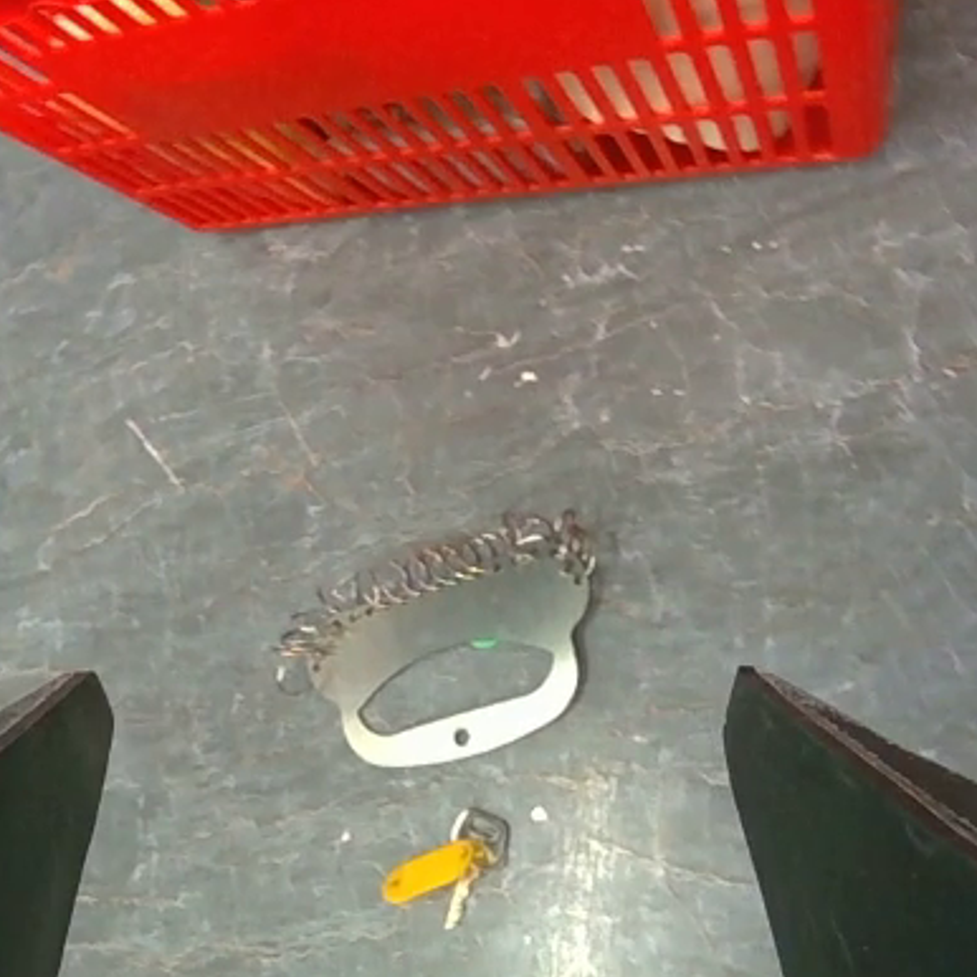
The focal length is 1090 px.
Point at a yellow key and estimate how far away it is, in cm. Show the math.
Position in the image: (444, 864)
Opposite edges: (382, 892), (487, 848)
Size in the image = √((487 − 382)² + (892 − 848)²) = 114 px
Actual size ≈ 5.2 cm
Distance from the camera = focal length × actual size / size in the image = 1090 × 5.2 / 114 = 49.7 cm
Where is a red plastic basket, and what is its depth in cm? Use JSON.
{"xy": [264, 92], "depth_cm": 45.6}
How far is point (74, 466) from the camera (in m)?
0.657
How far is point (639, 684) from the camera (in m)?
0.464
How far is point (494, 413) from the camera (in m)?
0.526
